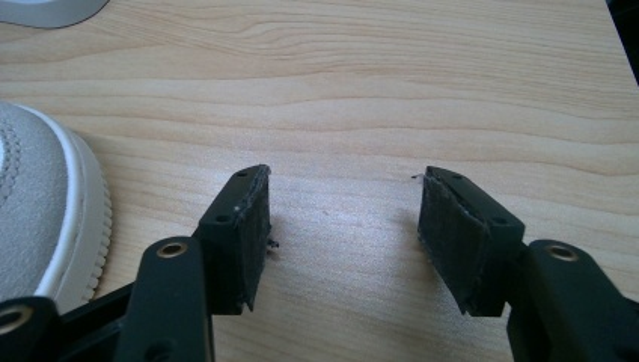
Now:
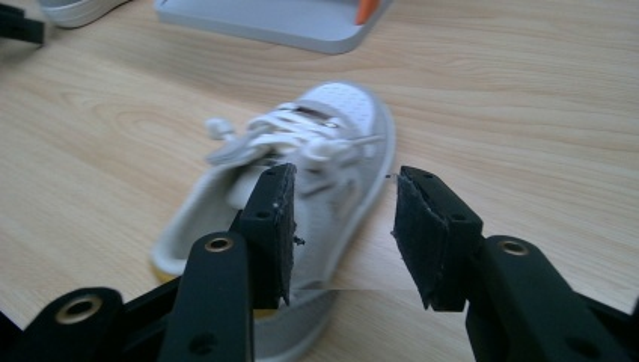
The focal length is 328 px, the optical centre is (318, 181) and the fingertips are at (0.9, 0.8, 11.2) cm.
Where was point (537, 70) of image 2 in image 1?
[369, 34]
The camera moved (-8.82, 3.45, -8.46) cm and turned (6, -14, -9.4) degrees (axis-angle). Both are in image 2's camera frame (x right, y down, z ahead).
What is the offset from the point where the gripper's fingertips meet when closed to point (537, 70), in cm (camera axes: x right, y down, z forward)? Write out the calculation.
In image 1: (369, 34)
Lens distortion: small
Without the rotation = (369, 34) rotated by (-6, 14, 9.4) degrees = (474, 81)
Shift in x = 474 - 537 = -63 px
Pixels from centre = 474 - 318 = 156 px
Depth = (focal length · move right - pixels from centre · move ahead) / shift = (328 · (-8.82) - 156 · (-8.46)) / (-63) = (-2892.96 - (-1319.76)) / (-63) = -1573.2 / (-63) = 25.0 cm
Right of the camera ≈ 16.9 cm
Down from the camera ≈ -8.6 cm
Offset = (right, down, depth) - fingertips = (16.9, -8.6, 25.0) - (0.9, 0.8, 11.2) = (16.0, -9.4, 13.8) cm
Between the fingers? no
